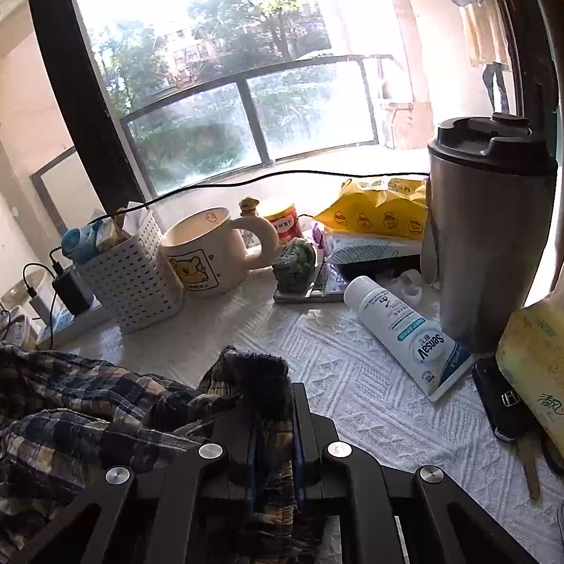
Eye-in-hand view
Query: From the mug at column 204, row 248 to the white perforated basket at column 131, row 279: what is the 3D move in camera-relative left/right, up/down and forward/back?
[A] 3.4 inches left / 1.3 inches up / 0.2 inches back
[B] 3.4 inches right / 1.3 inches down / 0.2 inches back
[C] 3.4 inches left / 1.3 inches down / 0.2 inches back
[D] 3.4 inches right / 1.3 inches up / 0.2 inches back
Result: C
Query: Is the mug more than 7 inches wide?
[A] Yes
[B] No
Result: B
